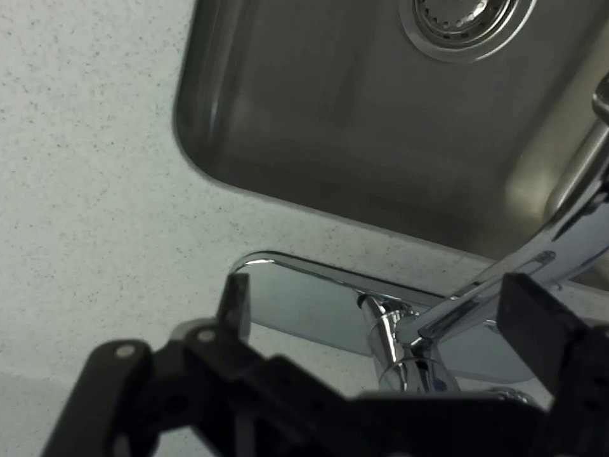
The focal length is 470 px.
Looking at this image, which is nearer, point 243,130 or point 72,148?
point 72,148

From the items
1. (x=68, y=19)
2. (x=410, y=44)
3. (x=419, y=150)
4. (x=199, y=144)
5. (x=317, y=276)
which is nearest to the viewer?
(x=68, y=19)

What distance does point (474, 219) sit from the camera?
47.4 cm

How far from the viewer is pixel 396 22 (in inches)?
16.16

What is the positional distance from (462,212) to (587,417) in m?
0.406

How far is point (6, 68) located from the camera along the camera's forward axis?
0.256 metres

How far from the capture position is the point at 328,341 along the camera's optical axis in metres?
0.345

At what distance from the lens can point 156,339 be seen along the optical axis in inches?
13.95

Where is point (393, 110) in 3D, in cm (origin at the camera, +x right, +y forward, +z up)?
(8.3, 44.0, 11.1)

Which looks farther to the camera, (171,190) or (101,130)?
(171,190)

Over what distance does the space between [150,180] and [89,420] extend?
0.225 meters

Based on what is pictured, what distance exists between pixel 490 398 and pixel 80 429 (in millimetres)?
81

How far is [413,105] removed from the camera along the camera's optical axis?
0.440 meters

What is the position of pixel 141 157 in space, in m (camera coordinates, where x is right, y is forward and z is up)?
(-0.101, 0.284, 0.044)

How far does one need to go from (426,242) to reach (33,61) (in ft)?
0.885

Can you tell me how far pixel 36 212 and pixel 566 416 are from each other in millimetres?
312

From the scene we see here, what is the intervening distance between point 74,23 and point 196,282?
0.582 ft

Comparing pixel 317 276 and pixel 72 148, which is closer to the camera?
pixel 72 148

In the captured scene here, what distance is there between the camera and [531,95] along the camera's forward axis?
44.1 cm

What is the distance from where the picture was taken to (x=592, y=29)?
41.8 centimetres

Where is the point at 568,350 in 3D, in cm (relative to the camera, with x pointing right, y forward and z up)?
(6.9, 12.5, -3.2)

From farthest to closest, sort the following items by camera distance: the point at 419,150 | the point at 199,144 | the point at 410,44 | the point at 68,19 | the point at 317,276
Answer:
the point at 419,150 > the point at 410,44 > the point at 199,144 > the point at 317,276 > the point at 68,19

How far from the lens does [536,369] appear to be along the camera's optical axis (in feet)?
0.455
